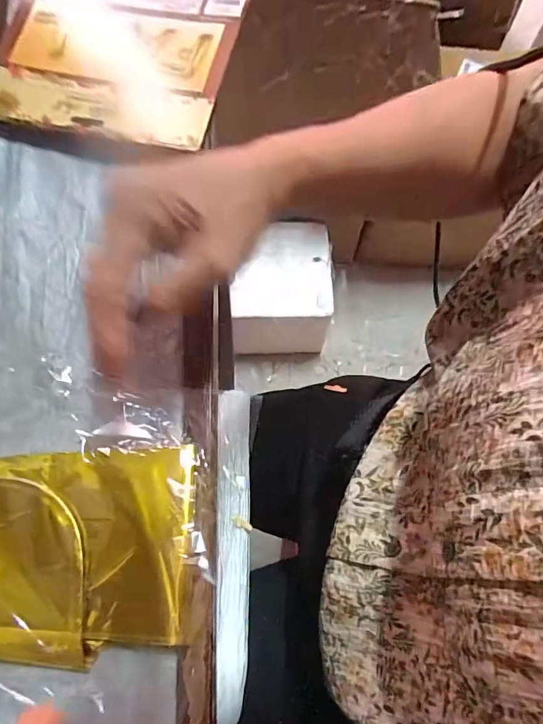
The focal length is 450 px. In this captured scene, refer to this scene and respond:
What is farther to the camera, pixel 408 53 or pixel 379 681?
pixel 408 53

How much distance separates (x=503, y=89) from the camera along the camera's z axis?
13.68 inches

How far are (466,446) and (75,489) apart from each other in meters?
0.253

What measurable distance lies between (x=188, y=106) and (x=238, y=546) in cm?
39.1

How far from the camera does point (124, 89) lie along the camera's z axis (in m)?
0.448

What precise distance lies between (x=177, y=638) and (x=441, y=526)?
17.6 centimetres

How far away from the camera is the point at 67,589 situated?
0.267 meters

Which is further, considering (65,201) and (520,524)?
(65,201)

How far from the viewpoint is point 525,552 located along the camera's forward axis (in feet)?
0.637

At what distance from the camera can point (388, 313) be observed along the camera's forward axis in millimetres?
1237

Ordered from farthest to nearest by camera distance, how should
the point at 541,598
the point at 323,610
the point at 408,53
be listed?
the point at 408,53 > the point at 323,610 > the point at 541,598

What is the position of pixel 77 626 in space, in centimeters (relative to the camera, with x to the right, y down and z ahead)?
(-12.8, 17.7, 25.7)

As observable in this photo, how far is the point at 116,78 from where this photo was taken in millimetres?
452

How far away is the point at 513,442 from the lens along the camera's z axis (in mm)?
226

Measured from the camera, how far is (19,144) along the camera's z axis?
439 millimetres

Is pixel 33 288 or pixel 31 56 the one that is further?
pixel 31 56

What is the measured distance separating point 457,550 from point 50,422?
0.288 m

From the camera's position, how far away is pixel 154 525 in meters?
0.275

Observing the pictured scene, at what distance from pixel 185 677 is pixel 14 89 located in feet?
1.570

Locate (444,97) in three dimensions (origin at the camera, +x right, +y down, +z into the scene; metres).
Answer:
(0.113, -0.155, 0.355)

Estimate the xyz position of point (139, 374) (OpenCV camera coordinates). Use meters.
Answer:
(-0.093, 0.019, 0.326)

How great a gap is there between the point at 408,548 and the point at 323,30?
0.812m

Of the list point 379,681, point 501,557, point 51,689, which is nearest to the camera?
point 501,557
